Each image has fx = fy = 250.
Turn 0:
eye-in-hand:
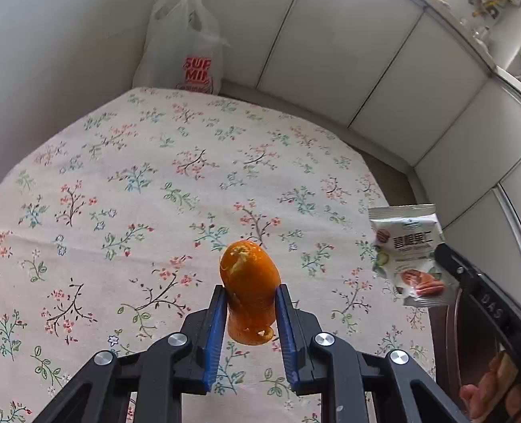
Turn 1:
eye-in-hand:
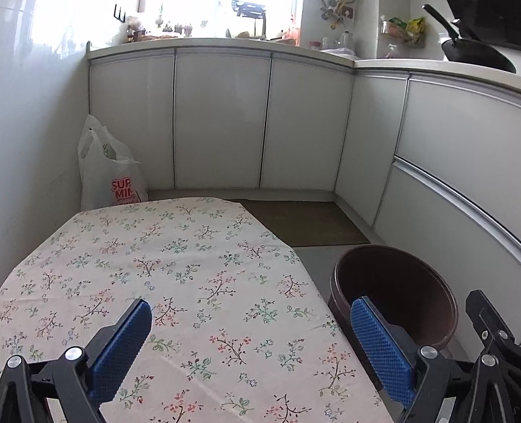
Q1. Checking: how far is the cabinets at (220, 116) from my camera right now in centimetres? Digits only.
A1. 101.2

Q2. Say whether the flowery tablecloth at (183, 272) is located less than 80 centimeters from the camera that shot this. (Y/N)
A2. Y

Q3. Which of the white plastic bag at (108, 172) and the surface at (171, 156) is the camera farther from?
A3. surface at (171, 156)

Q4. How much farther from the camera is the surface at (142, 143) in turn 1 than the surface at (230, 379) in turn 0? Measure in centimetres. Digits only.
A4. 81.8

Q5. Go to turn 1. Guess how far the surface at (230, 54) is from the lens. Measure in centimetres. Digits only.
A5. 88.8

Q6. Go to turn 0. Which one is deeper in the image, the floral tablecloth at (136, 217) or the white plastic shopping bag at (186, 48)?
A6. white plastic shopping bag

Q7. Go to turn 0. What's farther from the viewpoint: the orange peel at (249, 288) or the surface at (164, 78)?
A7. surface at (164, 78)

